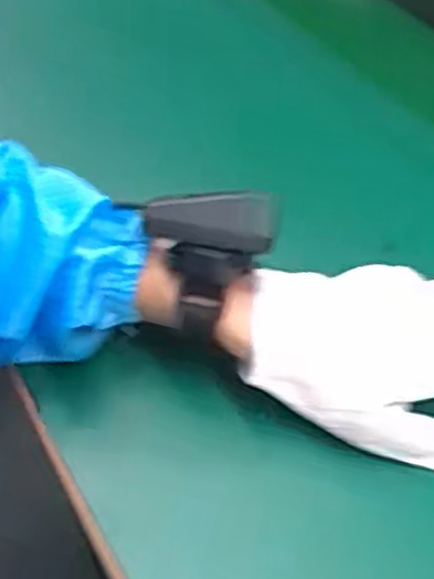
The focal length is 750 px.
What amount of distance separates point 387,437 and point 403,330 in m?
0.06

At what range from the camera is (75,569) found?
1.08 meters

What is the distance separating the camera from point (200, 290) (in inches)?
15.39

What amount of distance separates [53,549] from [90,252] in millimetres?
829

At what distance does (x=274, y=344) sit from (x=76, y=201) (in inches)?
5.02

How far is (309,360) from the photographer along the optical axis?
0.40 metres

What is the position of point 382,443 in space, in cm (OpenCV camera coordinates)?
(8.6, 7.9, 39.8)

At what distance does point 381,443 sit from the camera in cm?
39.9

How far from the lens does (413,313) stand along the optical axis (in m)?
0.42

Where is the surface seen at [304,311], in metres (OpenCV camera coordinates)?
(0.047, 0.011, 0.410)

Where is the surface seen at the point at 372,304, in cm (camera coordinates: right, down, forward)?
(8.7, 0.8, 42.0)

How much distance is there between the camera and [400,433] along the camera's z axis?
0.40 metres

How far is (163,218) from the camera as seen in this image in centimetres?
37.9

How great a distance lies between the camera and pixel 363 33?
766 millimetres

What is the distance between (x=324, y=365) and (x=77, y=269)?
138 mm

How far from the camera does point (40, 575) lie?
1.07 metres

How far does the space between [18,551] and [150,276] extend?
821 millimetres
